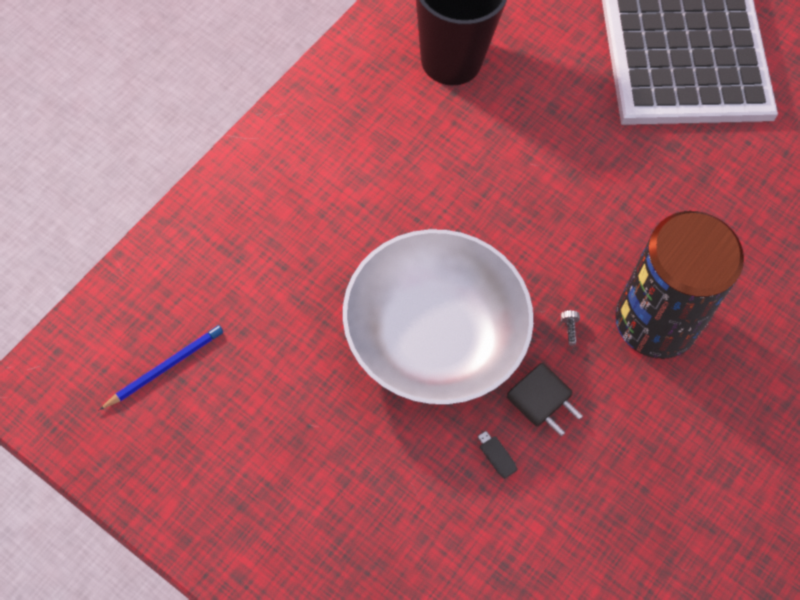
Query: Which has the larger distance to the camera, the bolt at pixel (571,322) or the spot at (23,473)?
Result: the spot at (23,473)
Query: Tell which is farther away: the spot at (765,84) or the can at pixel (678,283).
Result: the spot at (765,84)
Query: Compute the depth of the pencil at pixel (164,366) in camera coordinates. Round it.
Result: 36 inches
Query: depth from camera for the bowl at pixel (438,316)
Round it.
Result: 38 inches
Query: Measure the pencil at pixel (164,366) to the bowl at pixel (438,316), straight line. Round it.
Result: 8 inches
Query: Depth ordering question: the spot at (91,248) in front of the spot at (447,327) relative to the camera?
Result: no
